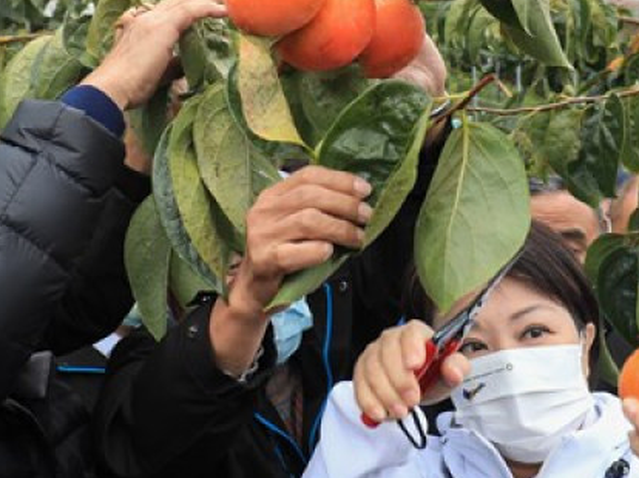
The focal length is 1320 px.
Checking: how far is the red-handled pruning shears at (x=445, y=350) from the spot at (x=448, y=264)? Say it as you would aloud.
Thirty-five centimetres
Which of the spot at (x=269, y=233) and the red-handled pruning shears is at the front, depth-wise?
The spot at (x=269, y=233)
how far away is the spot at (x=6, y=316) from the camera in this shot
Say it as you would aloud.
Ninety-five centimetres
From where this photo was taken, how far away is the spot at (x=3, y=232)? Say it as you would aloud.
Ninety-six centimetres
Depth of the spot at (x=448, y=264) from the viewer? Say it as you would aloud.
Seventy-three centimetres
